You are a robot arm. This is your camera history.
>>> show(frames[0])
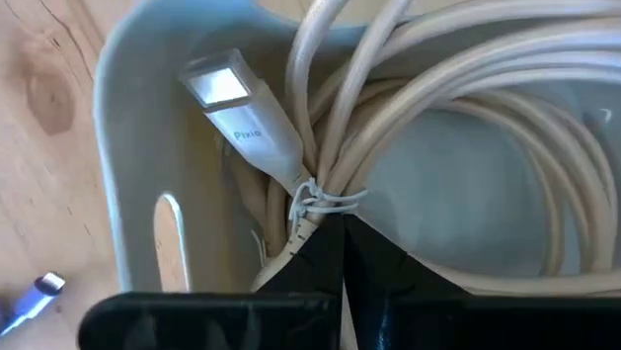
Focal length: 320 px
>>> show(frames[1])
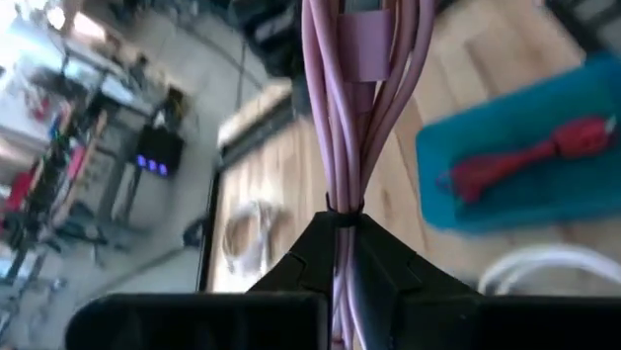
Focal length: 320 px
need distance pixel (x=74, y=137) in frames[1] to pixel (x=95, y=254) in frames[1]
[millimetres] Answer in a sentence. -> It comes to 1259 millimeters.
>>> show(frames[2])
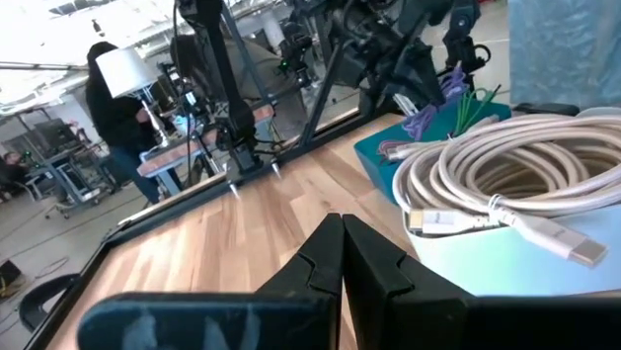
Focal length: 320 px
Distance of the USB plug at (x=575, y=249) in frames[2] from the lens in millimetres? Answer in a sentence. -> I'd say 172 millimeters.
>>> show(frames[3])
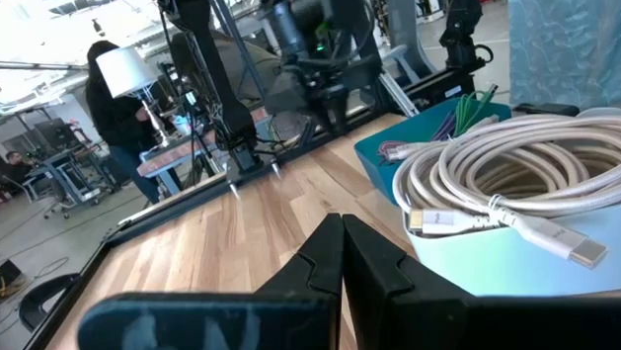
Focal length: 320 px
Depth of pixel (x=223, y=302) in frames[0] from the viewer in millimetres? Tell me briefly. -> Close to 35 millimeters.
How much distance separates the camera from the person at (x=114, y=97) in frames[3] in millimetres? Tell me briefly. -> 1773 millimeters, roughly.
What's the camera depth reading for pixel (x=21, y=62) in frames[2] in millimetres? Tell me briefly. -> Around 3975 millimeters.
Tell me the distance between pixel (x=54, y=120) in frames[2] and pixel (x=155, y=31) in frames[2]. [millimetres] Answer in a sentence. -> It's about 1836 millimeters.
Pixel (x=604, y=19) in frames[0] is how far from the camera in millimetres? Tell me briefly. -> 96 millimeters or so.
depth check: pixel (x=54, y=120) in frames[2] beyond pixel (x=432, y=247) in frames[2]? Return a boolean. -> True
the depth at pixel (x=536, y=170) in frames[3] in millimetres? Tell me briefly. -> 274 millimeters.
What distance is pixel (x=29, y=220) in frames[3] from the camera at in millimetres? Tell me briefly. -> Roughly 4420 millimeters from the viewpoint.
